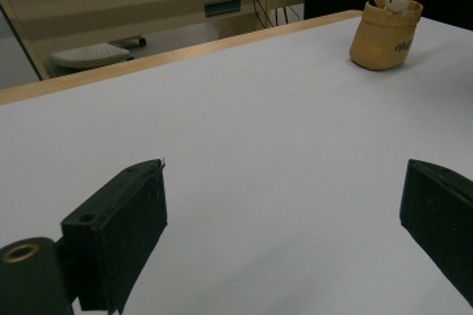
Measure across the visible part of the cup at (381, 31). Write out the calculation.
True span ≈ 7.4 cm
Endpoints: (359, 24), (412, 42)
Span in pixels = √((412 − 359)² + (42 − 24)²) = 56 px
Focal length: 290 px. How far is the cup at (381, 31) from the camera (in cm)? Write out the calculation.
Depth = focal length × true span ÷ span in pixels = 290 × 7.4 ÷ 56 = 38.3 cm
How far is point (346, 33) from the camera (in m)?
0.52
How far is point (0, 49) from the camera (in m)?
1.07
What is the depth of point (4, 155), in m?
0.27
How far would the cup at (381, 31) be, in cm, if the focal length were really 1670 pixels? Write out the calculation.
Depth = focal length × true span ÷ span in pixels = 1670 × 7.4 ÷ 56 = 220.7 cm
